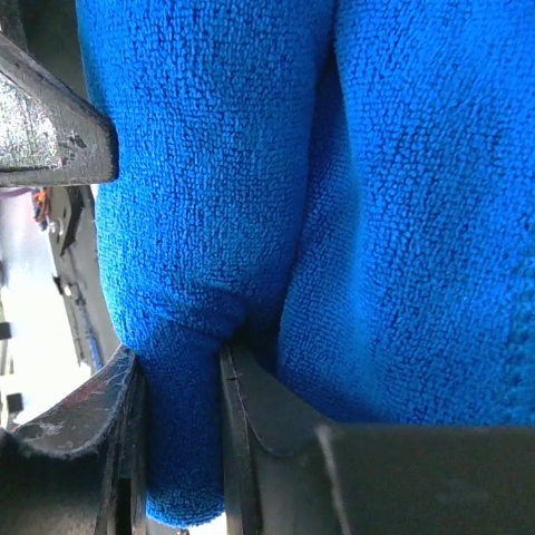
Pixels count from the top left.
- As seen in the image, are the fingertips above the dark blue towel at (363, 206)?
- no
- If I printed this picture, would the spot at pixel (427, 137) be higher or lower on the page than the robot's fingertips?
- higher
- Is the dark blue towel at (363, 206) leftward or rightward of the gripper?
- right
